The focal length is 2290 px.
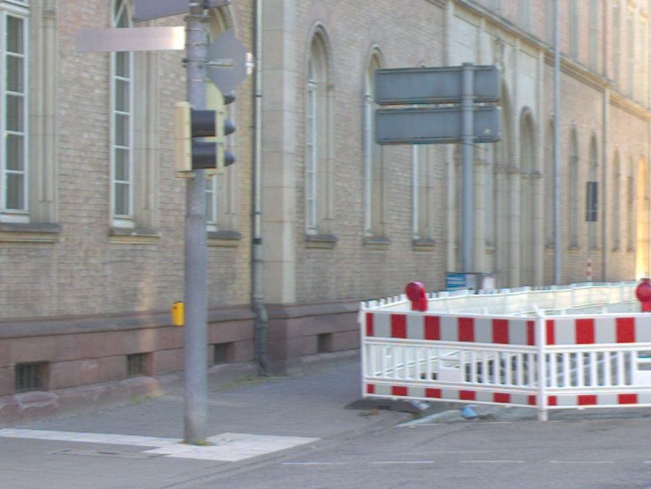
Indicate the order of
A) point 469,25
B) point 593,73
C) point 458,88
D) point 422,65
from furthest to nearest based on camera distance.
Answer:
point 593,73, point 469,25, point 422,65, point 458,88

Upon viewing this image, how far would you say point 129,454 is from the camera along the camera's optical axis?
715 inches

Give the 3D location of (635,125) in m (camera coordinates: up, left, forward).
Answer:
(3.19, -8.36, 61.56)

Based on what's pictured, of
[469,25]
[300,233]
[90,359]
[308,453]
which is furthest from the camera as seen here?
[469,25]

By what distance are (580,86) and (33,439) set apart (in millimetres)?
30498

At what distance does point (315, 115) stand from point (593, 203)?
25.0 meters

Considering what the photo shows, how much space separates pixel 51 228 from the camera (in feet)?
70.0

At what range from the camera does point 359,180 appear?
31591 millimetres

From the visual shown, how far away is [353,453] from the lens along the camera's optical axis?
62.4 ft

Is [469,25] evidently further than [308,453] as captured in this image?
Yes

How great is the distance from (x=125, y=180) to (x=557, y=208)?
81.6 feet

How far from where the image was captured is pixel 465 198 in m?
38.4

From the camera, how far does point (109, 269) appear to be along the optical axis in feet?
75.5

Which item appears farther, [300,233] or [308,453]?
[300,233]

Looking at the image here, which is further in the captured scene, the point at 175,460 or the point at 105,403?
the point at 105,403

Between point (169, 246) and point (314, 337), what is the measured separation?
435cm

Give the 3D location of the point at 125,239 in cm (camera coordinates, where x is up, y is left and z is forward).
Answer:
(5, 205, 2343)

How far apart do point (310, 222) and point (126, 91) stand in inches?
232

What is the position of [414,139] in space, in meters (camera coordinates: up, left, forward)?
(1.46, -1.26, 32.27)

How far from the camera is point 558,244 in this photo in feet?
155

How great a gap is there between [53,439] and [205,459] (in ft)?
6.01

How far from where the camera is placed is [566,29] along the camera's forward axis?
48.5 meters

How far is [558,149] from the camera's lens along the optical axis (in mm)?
47364
